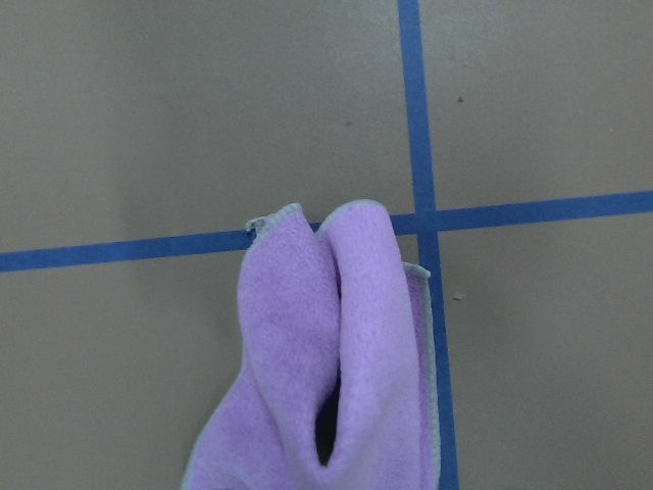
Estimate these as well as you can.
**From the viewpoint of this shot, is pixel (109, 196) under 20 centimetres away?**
No.

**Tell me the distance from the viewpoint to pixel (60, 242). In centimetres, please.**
~24.4 centimetres.

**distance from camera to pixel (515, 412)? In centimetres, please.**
~22.9 centimetres.

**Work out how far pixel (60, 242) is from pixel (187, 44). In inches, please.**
~4.7 inches.

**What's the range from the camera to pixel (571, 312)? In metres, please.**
~0.226 metres.

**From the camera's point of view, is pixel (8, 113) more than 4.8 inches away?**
Yes.

